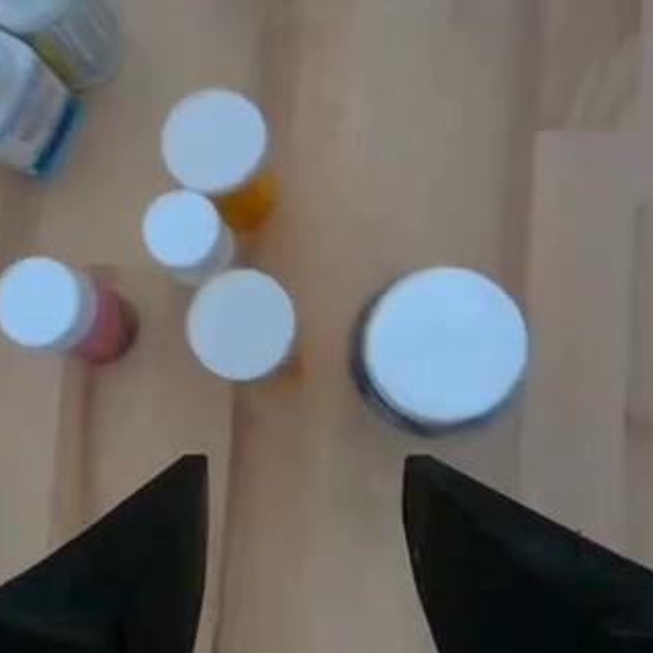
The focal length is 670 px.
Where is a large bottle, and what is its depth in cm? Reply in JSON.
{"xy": [443, 351], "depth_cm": 20.6}
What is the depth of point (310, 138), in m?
0.335
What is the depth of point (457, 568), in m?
0.085
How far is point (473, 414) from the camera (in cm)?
20.3
